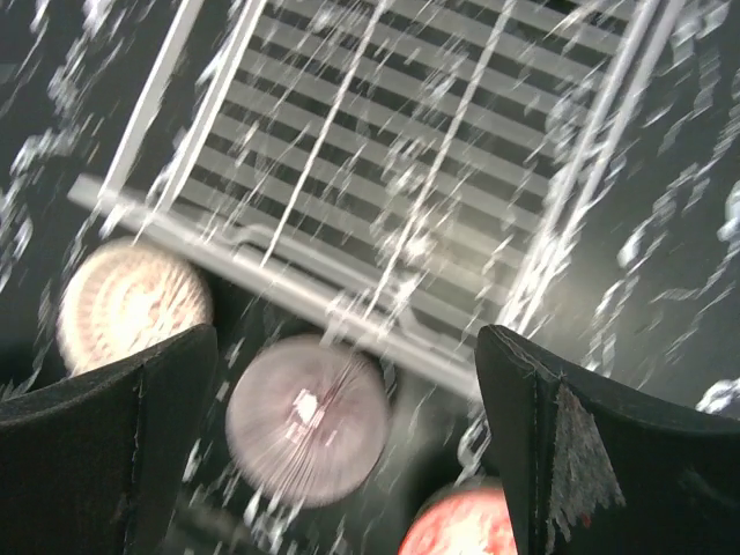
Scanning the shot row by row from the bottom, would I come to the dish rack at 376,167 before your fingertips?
no
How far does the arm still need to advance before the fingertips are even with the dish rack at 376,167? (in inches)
8.8
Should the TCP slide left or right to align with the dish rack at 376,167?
right
